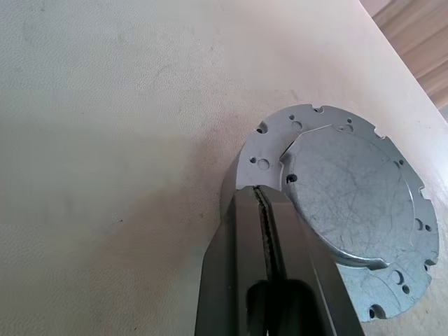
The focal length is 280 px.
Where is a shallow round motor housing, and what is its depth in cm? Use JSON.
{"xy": [346, 178], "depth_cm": 11.3}
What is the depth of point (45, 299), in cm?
8.2
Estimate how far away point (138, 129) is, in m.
0.122
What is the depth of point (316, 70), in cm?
23.5
